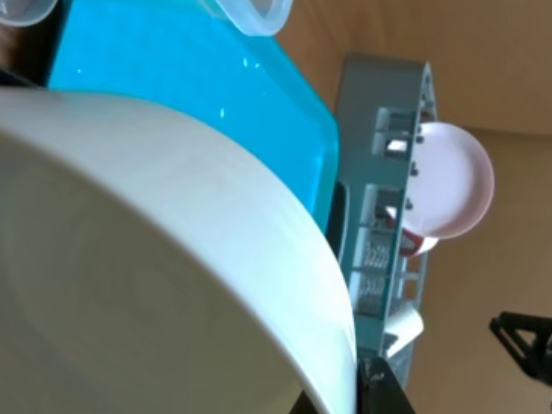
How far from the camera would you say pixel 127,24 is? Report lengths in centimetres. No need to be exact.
Around 25 cm.
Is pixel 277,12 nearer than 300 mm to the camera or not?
Yes.
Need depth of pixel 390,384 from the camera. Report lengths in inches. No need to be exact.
Around 3 in.
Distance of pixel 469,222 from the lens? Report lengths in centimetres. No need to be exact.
Around 74 cm.
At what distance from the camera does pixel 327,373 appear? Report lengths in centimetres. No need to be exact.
Around 7 cm.
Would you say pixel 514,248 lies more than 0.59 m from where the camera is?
Yes.
